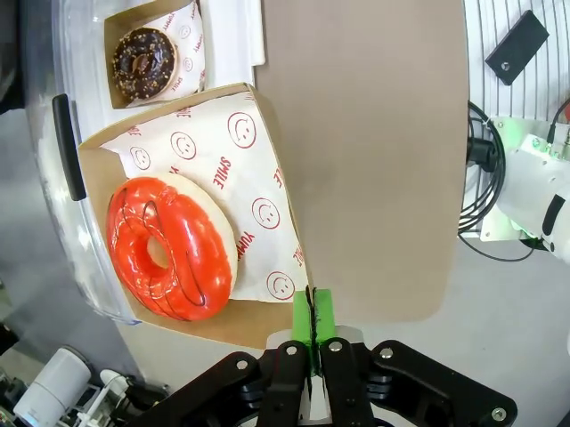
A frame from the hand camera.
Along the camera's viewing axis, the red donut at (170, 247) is 0.154 m out.
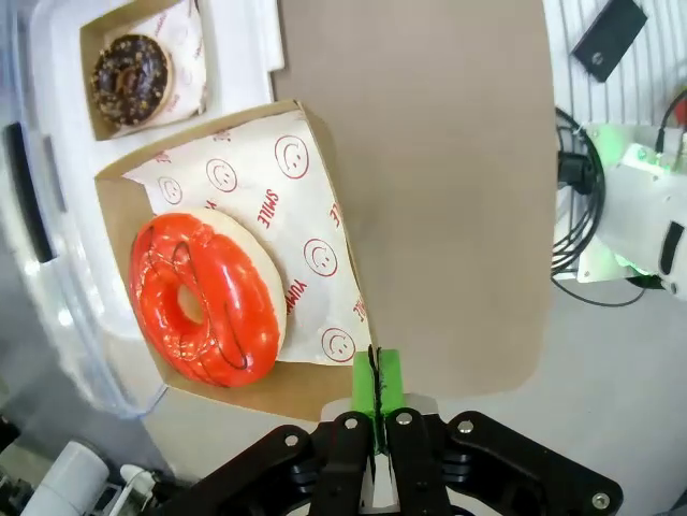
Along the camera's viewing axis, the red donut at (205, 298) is 0.155 m out.
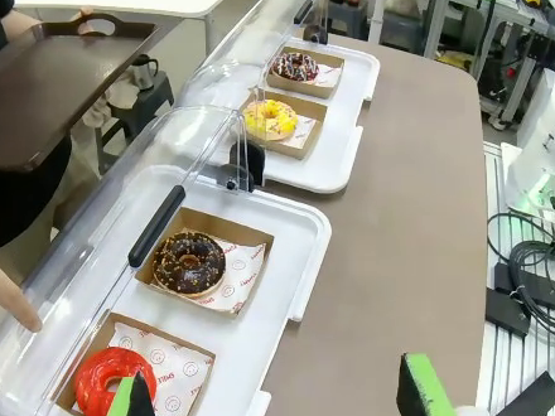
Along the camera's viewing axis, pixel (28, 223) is 0.832 m out.
